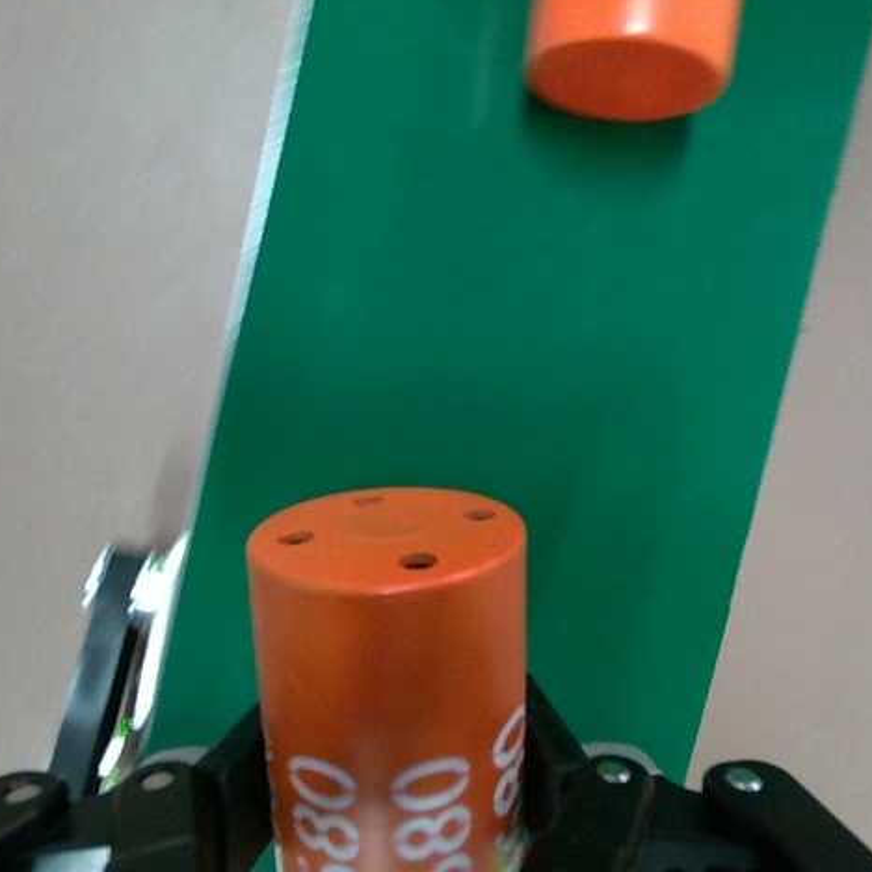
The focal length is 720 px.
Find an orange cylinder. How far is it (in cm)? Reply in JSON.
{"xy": [389, 670], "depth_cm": 10.1}
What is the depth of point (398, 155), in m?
0.18
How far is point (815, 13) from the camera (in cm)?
19.0
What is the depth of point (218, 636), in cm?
18.0
